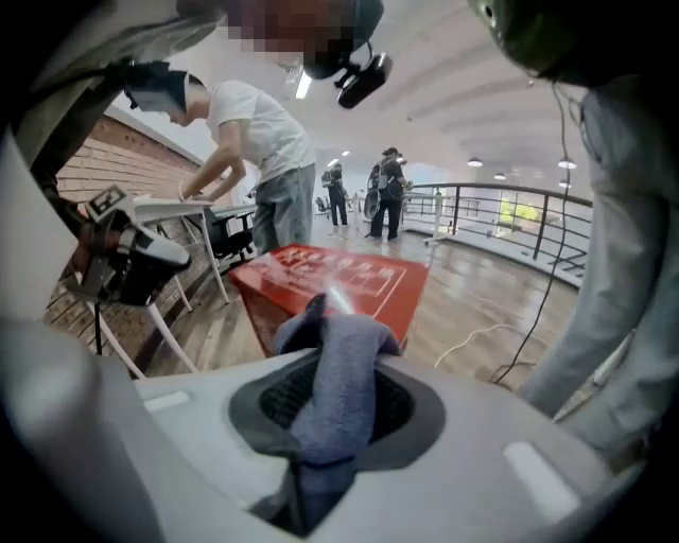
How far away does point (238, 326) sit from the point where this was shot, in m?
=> 0.907 metres
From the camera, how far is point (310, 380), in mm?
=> 83 millimetres
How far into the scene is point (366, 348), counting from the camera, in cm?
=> 8.9 centimetres
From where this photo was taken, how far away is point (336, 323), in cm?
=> 10.0 centimetres
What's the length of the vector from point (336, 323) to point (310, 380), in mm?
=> 38 millimetres
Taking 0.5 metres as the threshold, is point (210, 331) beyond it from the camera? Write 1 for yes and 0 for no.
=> 1
